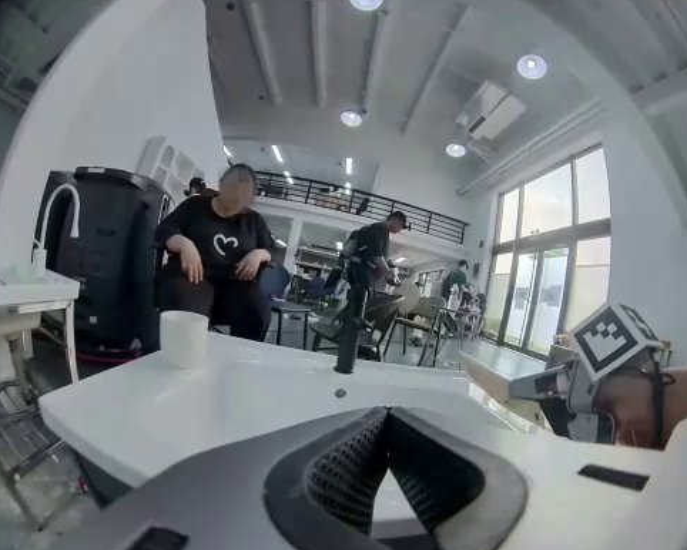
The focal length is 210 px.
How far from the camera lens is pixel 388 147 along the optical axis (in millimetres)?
6058

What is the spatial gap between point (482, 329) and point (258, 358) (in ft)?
19.86

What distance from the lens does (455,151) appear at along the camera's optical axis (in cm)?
484.5

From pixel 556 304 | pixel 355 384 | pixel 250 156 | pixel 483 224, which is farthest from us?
pixel 250 156

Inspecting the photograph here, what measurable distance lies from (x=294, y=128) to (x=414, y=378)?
750.8 centimetres

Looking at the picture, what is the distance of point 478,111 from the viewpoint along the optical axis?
3528 millimetres

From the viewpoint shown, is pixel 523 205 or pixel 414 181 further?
pixel 414 181

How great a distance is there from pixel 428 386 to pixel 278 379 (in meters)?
0.30

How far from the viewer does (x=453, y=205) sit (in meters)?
6.20

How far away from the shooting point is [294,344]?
207.0 cm

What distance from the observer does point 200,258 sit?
0.94 metres

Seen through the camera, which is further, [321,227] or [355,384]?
[321,227]

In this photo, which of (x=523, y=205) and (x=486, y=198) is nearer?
(x=523, y=205)

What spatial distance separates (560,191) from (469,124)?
8.108ft

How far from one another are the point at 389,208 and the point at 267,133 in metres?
4.43

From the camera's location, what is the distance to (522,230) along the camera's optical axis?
4181mm

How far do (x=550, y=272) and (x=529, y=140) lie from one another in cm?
305.7

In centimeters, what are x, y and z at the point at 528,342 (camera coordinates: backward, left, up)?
(-330.9, -377.2, -132.3)

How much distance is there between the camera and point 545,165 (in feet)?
11.35

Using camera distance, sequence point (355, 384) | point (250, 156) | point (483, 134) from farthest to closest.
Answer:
point (250, 156) > point (483, 134) > point (355, 384)

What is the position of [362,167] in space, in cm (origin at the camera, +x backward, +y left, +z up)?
(-640.6, -51.0, 331.7)

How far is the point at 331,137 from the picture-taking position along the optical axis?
20.033 feet

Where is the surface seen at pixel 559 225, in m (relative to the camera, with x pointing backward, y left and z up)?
(-3.073, -4.261, 1.177)
